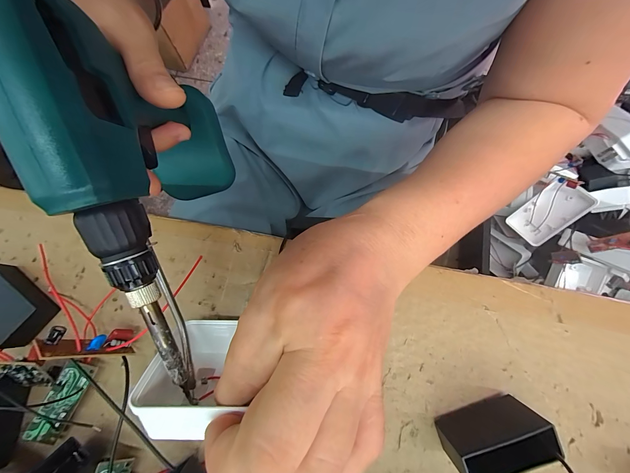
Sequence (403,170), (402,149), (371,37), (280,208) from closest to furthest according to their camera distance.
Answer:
(371,37)
(402,149)
(403,170)
(280,208)

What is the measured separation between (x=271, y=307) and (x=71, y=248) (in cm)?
17.9

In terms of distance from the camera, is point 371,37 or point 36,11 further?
point 371,37

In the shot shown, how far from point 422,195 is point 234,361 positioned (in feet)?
0.412

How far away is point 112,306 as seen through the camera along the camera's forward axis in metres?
0.176

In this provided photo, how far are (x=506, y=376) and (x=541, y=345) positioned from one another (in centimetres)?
3.0

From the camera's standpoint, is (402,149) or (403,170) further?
(403,170)

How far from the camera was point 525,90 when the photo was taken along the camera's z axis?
18.0 cm

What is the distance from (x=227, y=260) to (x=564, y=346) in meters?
0.221

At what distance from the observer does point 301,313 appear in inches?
3.71

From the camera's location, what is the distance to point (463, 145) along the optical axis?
0.603ft

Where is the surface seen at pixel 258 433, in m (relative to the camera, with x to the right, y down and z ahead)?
(-0.017, 0.059, 0.081)

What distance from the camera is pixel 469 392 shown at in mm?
160

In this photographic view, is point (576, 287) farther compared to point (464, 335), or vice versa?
point (576, 287)

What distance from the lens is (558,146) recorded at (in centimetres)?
18.4

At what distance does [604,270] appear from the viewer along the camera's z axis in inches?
14.10

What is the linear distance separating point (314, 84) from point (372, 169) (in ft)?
0.390

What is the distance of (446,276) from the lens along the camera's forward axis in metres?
0.178

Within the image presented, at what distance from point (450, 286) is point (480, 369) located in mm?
52

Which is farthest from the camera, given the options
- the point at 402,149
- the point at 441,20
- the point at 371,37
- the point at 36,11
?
the point at 402,149

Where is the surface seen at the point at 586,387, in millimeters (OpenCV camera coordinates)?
(162, 90, 160)

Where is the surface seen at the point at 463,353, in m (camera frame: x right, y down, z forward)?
(0.091, 0.072, 0.166)

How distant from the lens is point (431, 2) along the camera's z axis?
5.67 inches
